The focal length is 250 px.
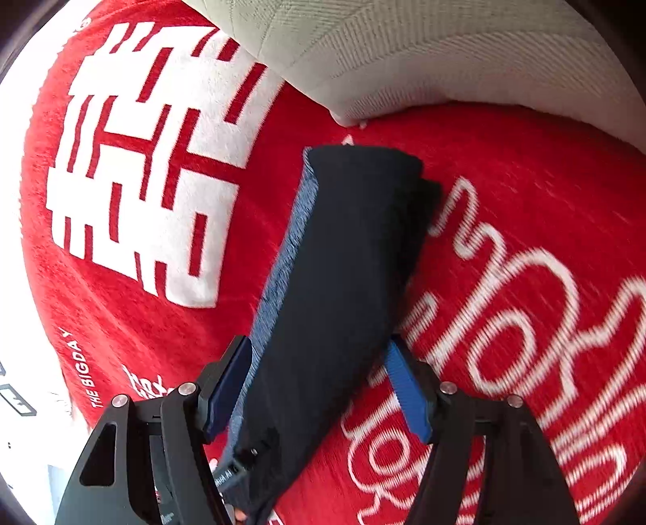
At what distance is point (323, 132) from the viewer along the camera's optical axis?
0.235 meters

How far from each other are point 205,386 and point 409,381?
76mm

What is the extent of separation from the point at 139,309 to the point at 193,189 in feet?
0.638

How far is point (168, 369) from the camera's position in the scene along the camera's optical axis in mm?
327

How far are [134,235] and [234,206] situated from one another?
14.1cm

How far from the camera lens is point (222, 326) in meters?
0.313

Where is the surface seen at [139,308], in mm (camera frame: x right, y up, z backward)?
(-255, -50, -286)

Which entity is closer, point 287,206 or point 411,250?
point 411,250

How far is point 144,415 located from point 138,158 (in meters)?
0.280

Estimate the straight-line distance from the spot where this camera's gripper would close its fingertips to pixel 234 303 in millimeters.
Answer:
203

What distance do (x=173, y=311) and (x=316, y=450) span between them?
25.5cm

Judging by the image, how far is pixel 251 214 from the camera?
25.8 centimetres

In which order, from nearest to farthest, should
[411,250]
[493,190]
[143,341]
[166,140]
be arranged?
[493,190] < [411,250] < [166,140] < [143,341]

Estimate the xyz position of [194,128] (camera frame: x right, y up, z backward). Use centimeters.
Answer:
(-13.3, 15.6, -21.0)

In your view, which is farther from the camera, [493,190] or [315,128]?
[315,128]

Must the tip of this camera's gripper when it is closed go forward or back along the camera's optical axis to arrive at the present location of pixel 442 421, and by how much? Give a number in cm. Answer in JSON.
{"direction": "back", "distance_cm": 6.8}

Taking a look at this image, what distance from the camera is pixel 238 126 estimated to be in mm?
219

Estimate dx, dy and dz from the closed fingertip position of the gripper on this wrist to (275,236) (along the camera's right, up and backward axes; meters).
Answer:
(-0.048, 0.078, -0.139)

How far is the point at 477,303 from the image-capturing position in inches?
3.39

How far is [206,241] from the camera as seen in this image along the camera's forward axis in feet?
0.860

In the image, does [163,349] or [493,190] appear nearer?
[493,190]

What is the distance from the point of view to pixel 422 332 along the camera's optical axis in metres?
0.107

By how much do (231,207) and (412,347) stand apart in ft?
0.745

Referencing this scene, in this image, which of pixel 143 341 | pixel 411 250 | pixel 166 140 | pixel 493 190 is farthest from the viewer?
pixel 143 341

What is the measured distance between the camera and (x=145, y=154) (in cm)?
21.0

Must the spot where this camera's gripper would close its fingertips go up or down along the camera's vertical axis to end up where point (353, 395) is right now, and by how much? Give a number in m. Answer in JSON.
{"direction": "down", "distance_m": 0.035}

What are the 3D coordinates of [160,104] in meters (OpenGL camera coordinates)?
(-0.176, 0.190, -0.187)
